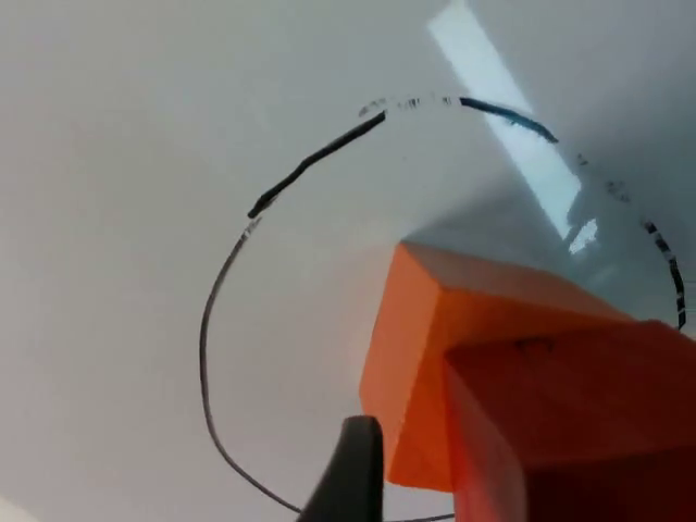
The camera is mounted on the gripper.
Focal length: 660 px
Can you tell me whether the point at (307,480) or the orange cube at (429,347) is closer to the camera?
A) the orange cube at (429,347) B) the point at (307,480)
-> A)
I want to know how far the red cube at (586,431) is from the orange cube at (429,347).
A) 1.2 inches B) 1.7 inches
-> B)
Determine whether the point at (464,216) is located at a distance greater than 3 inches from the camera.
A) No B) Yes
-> B)
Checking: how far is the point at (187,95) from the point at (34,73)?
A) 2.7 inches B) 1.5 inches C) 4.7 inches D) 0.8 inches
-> B)
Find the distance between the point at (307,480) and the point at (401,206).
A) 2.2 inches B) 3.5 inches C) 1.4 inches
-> B)
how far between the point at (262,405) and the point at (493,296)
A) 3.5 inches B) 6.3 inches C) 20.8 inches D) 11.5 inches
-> A)
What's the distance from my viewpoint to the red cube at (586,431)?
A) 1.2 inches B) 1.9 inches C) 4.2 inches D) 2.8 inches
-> C)
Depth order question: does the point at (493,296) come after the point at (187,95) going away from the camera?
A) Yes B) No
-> B)
